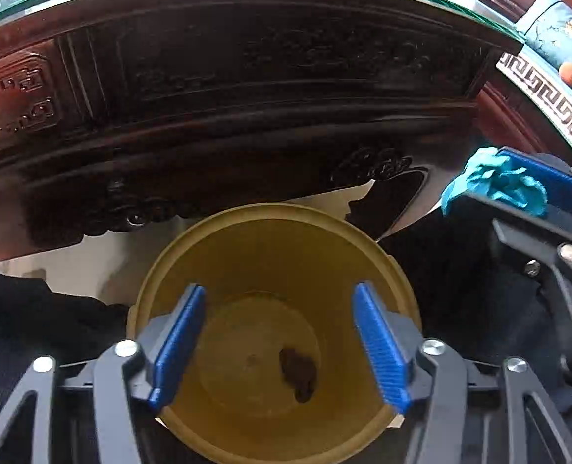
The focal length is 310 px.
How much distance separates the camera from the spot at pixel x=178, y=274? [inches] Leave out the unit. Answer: 12.2
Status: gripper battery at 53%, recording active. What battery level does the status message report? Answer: 53%
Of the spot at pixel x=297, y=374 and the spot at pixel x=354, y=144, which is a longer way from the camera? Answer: spot at pixel x=297, y=374
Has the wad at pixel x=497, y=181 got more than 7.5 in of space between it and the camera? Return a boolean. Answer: False
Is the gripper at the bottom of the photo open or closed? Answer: The gripper is open, with a wide gap between its fingers.
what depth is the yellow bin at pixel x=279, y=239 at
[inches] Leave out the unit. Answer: 14.8
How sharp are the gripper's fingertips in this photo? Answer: Slightly blurry
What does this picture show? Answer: A gripper with blue fingertips is held over a round yellowish-brown bin with a small dark item inside, in front of carved dark wooden furniture, while a crumpled turquoise wad is visible at the right by another dark device.
